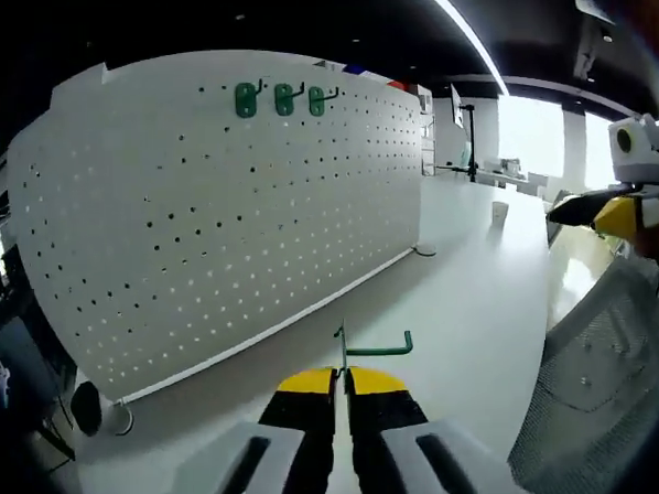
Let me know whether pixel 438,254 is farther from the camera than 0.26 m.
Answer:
Yep
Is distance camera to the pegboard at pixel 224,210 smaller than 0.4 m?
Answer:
Yep
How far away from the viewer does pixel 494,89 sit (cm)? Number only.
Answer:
327.3
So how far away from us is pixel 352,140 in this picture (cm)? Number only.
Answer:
33.2
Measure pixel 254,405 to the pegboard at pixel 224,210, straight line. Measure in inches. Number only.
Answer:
8.9
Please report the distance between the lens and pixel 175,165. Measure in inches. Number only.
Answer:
7.4
